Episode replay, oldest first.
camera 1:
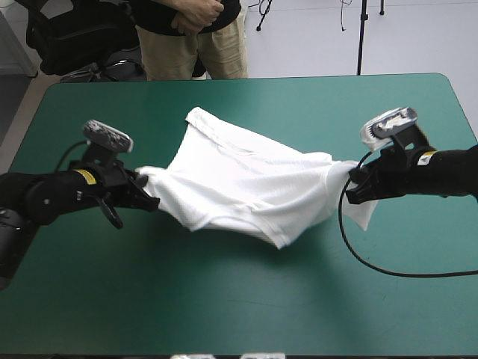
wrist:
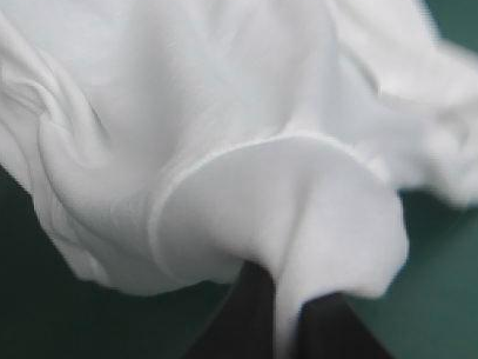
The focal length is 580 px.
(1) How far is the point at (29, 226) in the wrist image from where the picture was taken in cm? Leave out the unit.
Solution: 40.4
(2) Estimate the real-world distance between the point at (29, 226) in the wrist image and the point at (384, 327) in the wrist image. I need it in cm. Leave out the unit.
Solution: 24.0
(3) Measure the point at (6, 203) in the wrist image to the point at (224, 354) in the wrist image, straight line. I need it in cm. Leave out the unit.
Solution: 36.4
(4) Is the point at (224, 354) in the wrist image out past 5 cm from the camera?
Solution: Yes.
